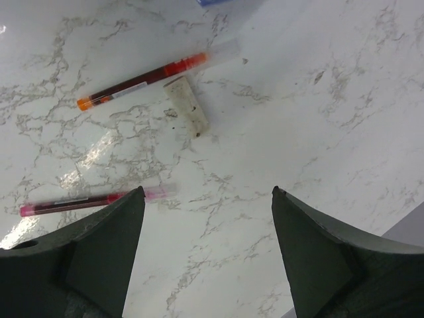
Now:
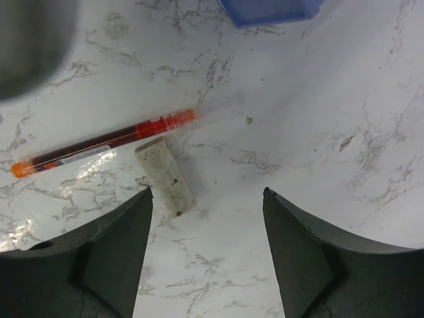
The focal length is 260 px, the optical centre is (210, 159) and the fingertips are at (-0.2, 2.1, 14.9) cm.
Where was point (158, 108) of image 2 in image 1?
[179, 53]
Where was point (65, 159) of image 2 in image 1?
[115, 94]
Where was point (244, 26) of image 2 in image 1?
out of view
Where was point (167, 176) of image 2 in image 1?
[188, 104]
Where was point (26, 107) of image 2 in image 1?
[84, 56]
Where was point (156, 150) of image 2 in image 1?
[180, 84]
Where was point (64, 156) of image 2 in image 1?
[114, 91]
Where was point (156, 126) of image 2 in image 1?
[179, 66]
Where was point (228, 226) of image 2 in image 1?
[234, 149]
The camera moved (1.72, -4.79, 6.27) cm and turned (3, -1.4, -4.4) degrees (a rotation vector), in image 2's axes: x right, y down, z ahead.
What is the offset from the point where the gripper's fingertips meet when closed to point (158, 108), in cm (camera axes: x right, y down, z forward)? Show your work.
Match in image 1: (179, 53)
Lens distortion: small
Corrected for the turn = (179, 53) rotated by (-3, 1.4, 4.4) degrees = (193, 67)
Shift in y = 67 - 108 = -41 px
Pixels from centre = 67 - 159 = -92 px
Depth = (focal length * move down - pixels from centre * move ahead) / shift = (260 * (-4.79) - (-92) * 6.27) / (-41) = (-1245.4 - (-576.84)) / (-41) = -668.56 / (-41) = 16.3 cm
Right of the camera = (x - centre x) * depth / focal length = (158 - 210) * 16.3 / 260 = -3.3 cm
Down from the camera = (y - centre y) * depth / focal length = (108 - 159) * 16.3 / 260 = -3.2 cm
Offset = (right, down, depth) - fingertips = (-3.3, -3.2, 16.3) - (-0.2, 2.1, 14.9) = (-3.1, -5.3, 1.4) cm
Between the fingers? no
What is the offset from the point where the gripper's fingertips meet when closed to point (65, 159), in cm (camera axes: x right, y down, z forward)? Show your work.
Match in image 1: (115, 94)
Lens distortion: small
Corrected for the turn = (115, 94) rotated by (-3, 1.4, 4.4) degrees = (128, 102)
Shift in x = 128 - 65 = 63 px
Pixels from centre = 128 - 210 = -82 px
Depth = (focal length * move right - pixels from centre * move ahead) / shift = (260 * 1.72 - (-82) * 6.27) / 63 = (447.2 - (-514.14)) / 63 = 961.34 / 63 = 15.3 cm
Right of the camera = (x - centre x) * depth / focal length = (65 - 210) * 15.3 / 260 = -8.5 cm
Down from the camera = (y - centre y) * depth / focal length = (159 - 159) * 15.3 / 260 = 0.0 cm
Offset = (right, down, depth) - fingertips = (-8.5, 0.0, 15.3) - (-0.2, 2.1, 14.9) = (-8.3, -2.1, 0.4) cm
Between the fingers? no
